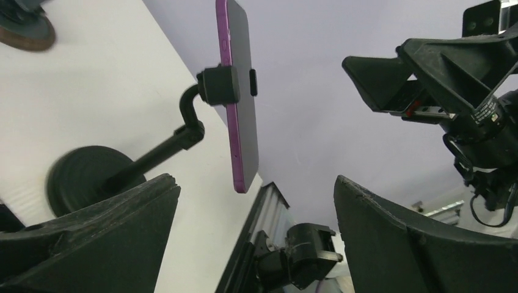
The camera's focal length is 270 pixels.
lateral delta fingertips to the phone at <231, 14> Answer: Just about 1.8 centimetres to the left.
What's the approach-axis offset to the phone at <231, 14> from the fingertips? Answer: Around 10.3 centimetres to go.
